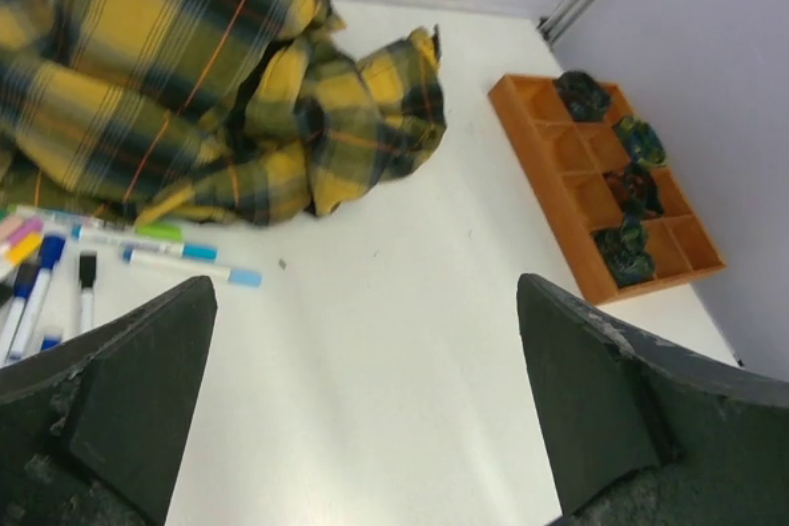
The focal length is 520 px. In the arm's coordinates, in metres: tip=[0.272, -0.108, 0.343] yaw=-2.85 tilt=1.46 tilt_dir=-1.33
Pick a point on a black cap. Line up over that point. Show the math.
Black cap: pixel (89, 257)
Where the gripper would land: (202, 451)
Error right in the picture ≈ -0.116 m
Error up in the picture ≈ 0.140 m
Picture right, in the arm's axes = (cos(yaw), sin(yaw)) = (cos(-2.85), sin(-2.85)) = (-0.958, -0.287)
Picture up, in the arm's axes = (-sin(yaw), cos(yaw)) = (0.287, -0.958)
Move = error right · picture right + error up · picture up = -0.116 · (-0.958, -0.287) + 0.140 · (0.287, -0.958) = (0.151, -0.101) m
Goal = tip + move = (0.272, -0.108) + (0.151, -0.101) = (0.423, -0.209) m
Distance to move = √(0.151² + (-0.101)²) = 0.182 m
Lined up before the move (within 0.02 m)? 0.182 ≥ 0.02, so no
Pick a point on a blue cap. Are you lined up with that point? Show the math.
Blue cap: pixel (51, 249)
Where the gripper would land: (202, 451)
Error right in the picture ≈ -0.145 m
Error up in the picture ≈ 0.141 m
Picture right, in the arm's axes = (cos(yaw), sin(yaw)) = (cos(-2.85), sin(-2.85)) = (-0.958, -0.287)
Picture up, in the arm's axes = (-sin(yaw), cos(yaw)) = (0.287, -0.958)
Move = error right · picture right + error up · picture up = -0.145 · (-0.958, -0.287) + 0.141 · (0.287, -0.958) = (0.179, -0.093) m
Goal = tip + move = (0.272, -0.108) + (0.179, -0.093) = (0.451, -0.201) m
Distance to move = √(0.179² + (-0.093)²) = 0.202 m
Lined up (within 0.02 m)? 0.202 ≥ 0.02, so no
